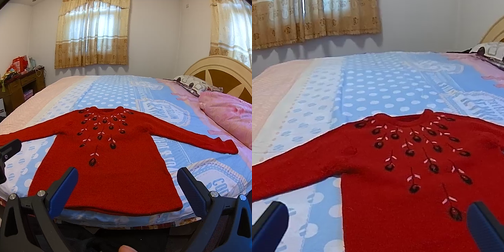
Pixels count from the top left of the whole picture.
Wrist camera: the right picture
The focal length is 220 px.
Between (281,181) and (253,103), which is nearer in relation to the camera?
(281,181)

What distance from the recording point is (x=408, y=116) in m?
0.584

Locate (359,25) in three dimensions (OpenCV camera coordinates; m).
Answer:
(-0.191, -1.070, 2.086)

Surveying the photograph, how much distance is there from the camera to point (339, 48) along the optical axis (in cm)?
222.8

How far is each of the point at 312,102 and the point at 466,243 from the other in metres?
0.663

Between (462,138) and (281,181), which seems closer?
(281,181)

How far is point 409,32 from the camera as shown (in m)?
2.233

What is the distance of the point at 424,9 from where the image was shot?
211.1 centimetres

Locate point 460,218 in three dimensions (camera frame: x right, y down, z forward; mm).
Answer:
(121, 132, 273)

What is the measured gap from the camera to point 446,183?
1.141ft

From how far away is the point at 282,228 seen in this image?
9.2cm

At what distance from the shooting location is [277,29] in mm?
1948

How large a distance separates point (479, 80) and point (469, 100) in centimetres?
31.0

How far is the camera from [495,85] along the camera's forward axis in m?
0.882

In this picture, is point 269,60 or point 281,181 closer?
point 281,181

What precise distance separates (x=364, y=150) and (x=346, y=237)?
226 mm

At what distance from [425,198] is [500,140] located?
11.17 inches
